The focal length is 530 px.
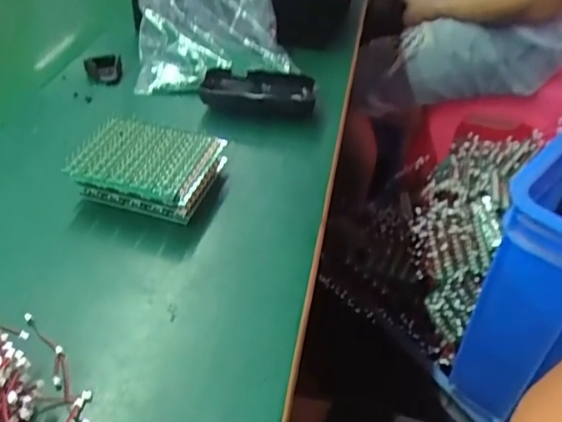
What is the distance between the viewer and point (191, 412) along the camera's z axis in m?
0.291

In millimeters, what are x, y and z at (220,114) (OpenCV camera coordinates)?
(-59, -94, 518)

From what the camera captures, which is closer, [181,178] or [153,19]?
[181,178]

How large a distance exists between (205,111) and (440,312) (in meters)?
0.462

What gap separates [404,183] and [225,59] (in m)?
0.604

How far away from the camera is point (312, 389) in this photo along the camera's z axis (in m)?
0.754

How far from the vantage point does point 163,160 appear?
399mm

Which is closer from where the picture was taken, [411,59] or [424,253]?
[424,253]

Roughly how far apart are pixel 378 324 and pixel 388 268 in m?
0.088

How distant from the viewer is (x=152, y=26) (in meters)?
0.590

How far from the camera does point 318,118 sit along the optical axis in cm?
51.1

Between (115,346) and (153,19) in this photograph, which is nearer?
(115,346)

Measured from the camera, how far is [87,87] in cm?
53.7

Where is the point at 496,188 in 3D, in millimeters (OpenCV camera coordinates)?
(331, -35, 812)

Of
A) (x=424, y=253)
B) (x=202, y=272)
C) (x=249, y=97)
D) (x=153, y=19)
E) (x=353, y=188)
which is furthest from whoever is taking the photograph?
(x=353, y=188)

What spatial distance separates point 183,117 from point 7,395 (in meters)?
0.326

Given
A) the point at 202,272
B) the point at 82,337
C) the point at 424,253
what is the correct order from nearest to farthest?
the point at 82,337, the point at 202,272, the point at 424,253

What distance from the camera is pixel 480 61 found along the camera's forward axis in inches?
44.75

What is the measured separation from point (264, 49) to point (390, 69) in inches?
29.68

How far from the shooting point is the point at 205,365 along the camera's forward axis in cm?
31.3

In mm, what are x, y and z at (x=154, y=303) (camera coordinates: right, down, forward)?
(-82, 60, 343)

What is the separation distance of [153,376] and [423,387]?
560mm

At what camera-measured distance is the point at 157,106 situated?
1.721 ft
